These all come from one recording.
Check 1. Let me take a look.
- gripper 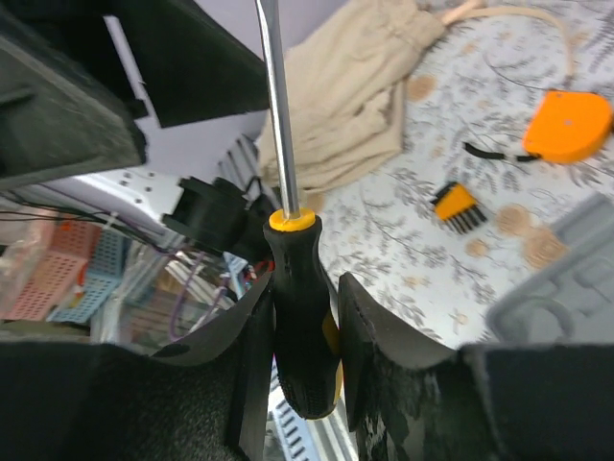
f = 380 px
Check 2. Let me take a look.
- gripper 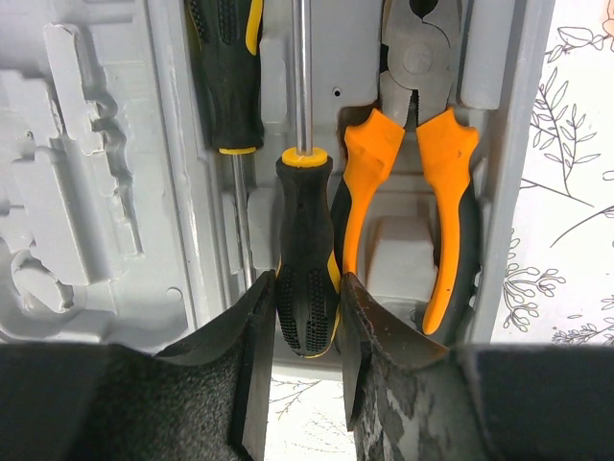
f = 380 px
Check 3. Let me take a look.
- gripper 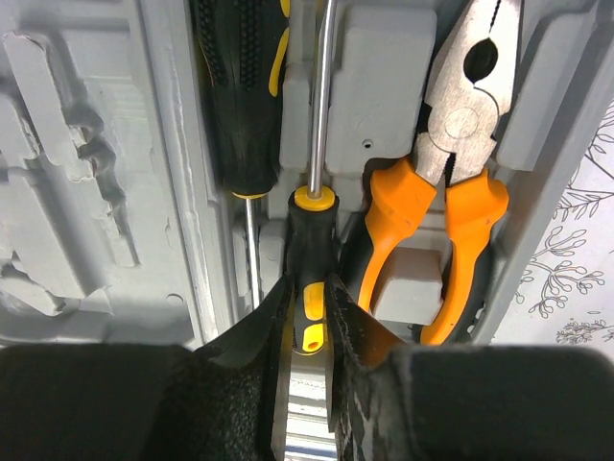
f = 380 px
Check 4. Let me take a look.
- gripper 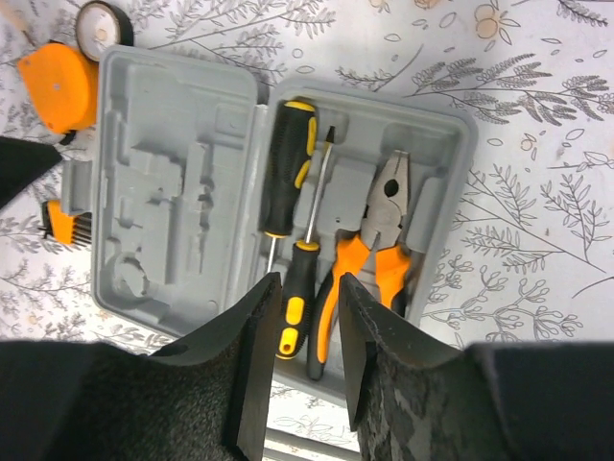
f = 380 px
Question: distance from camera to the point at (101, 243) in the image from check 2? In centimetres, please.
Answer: 18.0 centimetres

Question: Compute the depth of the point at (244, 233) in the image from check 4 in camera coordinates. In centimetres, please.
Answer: 25.3 centimetres

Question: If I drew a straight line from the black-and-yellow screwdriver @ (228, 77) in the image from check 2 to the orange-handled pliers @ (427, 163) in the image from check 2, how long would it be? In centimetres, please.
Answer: 7.5 centimetres

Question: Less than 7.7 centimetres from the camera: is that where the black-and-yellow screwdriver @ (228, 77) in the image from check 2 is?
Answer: no

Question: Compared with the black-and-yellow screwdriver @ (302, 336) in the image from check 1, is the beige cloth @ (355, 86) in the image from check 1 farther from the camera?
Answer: yes

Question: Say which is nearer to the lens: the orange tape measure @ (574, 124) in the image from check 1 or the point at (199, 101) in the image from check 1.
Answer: the point at (199, 101) in the image from check 1

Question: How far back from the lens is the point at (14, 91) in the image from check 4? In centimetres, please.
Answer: 31.2 centimetres

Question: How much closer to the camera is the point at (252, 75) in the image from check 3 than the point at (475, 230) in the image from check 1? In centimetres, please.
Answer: 24.4 centimetres

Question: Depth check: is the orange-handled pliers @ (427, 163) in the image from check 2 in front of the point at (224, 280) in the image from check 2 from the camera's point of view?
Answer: yes

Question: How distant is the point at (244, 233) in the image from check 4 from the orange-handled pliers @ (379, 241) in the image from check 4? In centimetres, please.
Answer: 9.0 centimetres

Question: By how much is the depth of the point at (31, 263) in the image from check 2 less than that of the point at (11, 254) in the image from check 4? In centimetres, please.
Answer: 16.7 centimetres

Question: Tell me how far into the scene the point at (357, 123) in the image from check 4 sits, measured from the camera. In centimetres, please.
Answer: 22.4 centimetres

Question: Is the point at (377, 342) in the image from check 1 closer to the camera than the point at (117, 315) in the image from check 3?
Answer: yes

